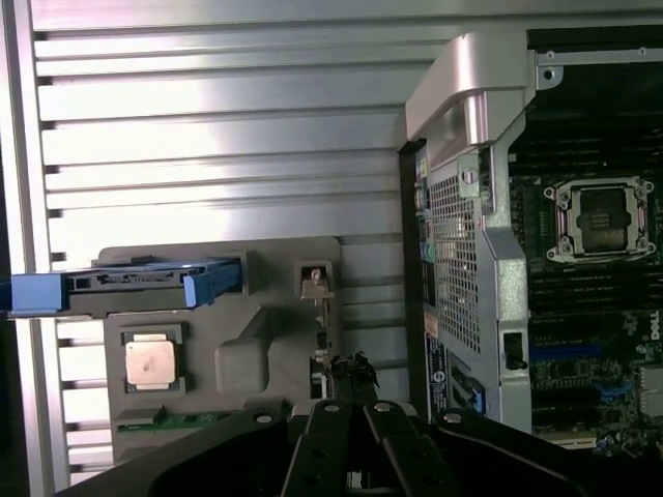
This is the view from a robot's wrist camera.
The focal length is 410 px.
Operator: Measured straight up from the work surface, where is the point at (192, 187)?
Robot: Approximately 0.0 in.
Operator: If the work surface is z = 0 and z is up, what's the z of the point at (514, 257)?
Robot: Approximately 6.5 in.
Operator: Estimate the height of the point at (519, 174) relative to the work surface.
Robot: Approximately 0.7 in.
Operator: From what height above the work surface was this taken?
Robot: Approximately 14.8 in.
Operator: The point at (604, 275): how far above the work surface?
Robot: Approximately 0.7 in.
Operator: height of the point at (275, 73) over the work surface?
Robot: Approximately 0.0 in.
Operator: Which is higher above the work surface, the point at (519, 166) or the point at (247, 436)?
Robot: The point at (247, 436).
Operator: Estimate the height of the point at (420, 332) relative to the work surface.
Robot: Approximately 0.6 in.
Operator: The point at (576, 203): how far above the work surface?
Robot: Approximately 0.8 in.
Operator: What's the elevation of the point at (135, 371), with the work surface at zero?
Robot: Approximately 1.0 in.
